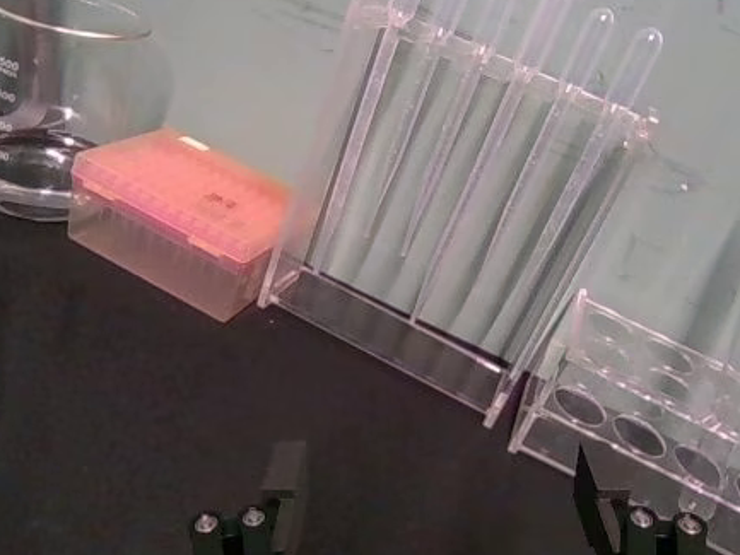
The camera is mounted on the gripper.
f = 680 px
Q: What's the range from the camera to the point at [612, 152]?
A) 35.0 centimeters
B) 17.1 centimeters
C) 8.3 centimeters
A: A)
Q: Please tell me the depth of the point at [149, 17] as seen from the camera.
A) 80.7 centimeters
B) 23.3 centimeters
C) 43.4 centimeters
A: C)
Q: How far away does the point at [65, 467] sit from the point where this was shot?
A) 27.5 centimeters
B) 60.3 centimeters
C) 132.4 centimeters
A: A)
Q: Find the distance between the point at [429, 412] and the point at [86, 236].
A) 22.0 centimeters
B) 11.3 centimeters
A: A)
